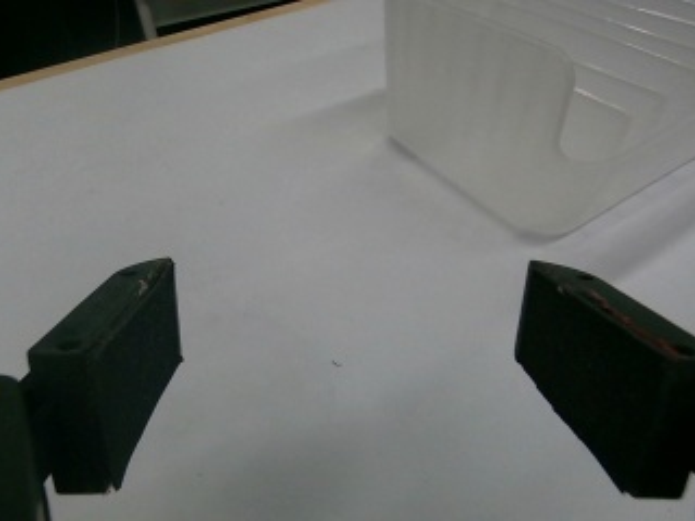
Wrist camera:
Q: Could you estimate how far the scooped handle cutout at (591, 120) is from the camera? A rough figure will do.
A: Approximately 22 centimetres.
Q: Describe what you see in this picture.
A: A pale, smooth surface fills most of the view, with a lighter brown edge and a dark area beyond it at the upper left. A cloudy plastic bin stands at the upper right, partly out of frame. The dark jaws of a gripper reach in from the left and right, with nothing held between them.
Q: Length of the straight line joining the point at (496, 92) and the scooped handle cutout at (591, 120)? A rough figure will do.
A: Estimated: 5 centimetres.
Q: Give the depth of the point at (639, 272) relative to the camera. A rough figure will do.
A: It's about 23 centimetres away.
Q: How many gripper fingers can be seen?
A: There are two gripper fingers in view.
Q: Camera distance of the point at (342, 359)? A rough figure will do.
A: About 20 centimetres.
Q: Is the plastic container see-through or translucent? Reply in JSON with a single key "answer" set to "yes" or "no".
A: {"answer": "yes"}
